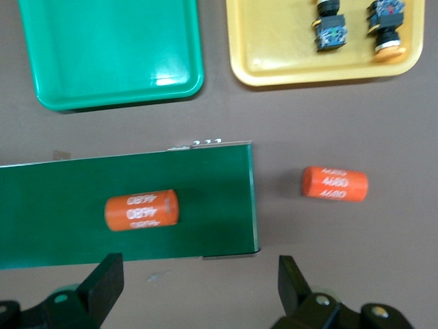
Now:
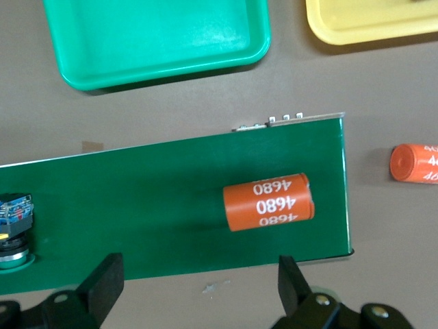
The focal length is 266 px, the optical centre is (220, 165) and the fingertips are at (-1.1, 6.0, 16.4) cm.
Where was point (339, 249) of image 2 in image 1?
[247, 248]
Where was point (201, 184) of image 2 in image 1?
[141, 190]
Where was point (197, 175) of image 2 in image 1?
[138, 183]
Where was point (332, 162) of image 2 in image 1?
[242, 179]
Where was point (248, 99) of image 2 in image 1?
[187, 123]
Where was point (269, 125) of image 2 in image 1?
[192, 148]
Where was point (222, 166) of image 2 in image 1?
[157, 177]
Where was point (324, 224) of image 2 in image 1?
[237, 227]
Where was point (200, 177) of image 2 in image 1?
[140, 185]
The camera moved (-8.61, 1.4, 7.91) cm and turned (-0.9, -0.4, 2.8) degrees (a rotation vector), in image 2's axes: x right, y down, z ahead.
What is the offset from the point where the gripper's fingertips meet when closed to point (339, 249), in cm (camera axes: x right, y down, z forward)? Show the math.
In image 1: (247, 248)
Lens distortion: small
Corrected for the turn = (247, 248) rotated by (0.9, 0.4, -2.8) degrees = (253, 242)
Shift in x = 253 - 339 = -86 px
Pixels from centre = 253 - 220 = 33 px
Depth = (focal length · move right - pixels from centre · move ahead) / shift = (266 · (-8.61) - 33 · 7.91) / (-86) = (-2290.26 - 261.03) / (-86) = -2551.29 / (-86) = 29.7 cm
Right of the camera ≈ 13.4 cm
Down from the camera ≈ 9.5 cm
From the fingertips = (right, down, depth) - fingertips = (13.4, 9.5, 29.7) - (-1.1, 6.0, 16.4) = (14.5, 3.5, 13.3) cm
Would the fingertips close on that exact spot? no
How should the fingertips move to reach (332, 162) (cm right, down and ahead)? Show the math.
In image 1: (242, 179)
Lens distortion: small
Corrected for the turn = (242, 179) rotated by (0.9, 0.4, -2.8) degrees = (244, 174)
Shift in x = 244 - 332 = -88 px
Pixels from centre = 244 - 220 = 24 px
Depth = (focal length · move right - pixels from centre · move ahead) / shift = (266 · (-8.61) - 24 · 7.91) / (-88) = (-2290.26 - 189.84) / (-88) = -2480.1 / (-88) = 28.2 cm
Right of the camera = (x - centre x) · depth / focal length = (332 - 220) · 28.2 / 266 = 11.9 cm
Down from the camera = (y - centre y) · depth / focal length = (162 - 165) · 28.2 / 266 = -0.3 cm
From the fingertips = (right, down, depth) - fingertips = (11.9, -0.3, 28.2) - (-1.1, 6.0, 16.4) = (13.0, -6.3, 11.8) cm
Would the fingertips close on that exact spot? no
